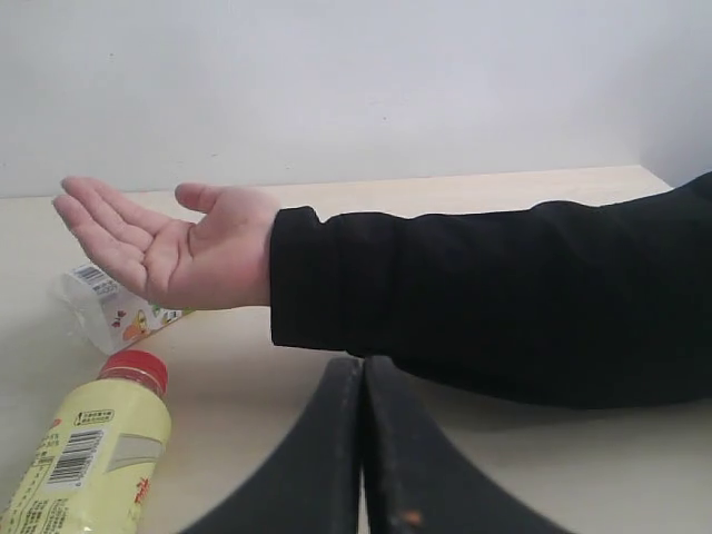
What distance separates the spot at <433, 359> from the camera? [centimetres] 29.8
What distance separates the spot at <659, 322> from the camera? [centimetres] 28.0
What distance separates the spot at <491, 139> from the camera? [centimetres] 69.1
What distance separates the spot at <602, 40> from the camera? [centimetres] 63.3
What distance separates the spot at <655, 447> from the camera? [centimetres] 34.1
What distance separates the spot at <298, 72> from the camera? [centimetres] 63.1
